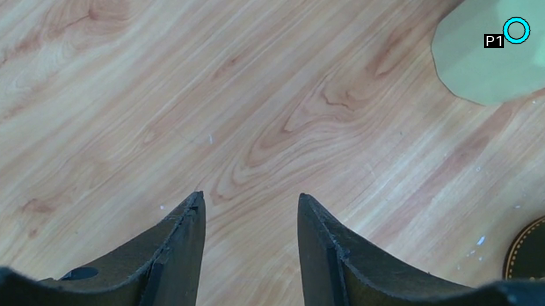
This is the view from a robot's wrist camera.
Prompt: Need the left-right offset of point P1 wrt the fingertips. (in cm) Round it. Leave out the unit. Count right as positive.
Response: +15

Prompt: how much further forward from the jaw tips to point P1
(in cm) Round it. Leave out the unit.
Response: 11

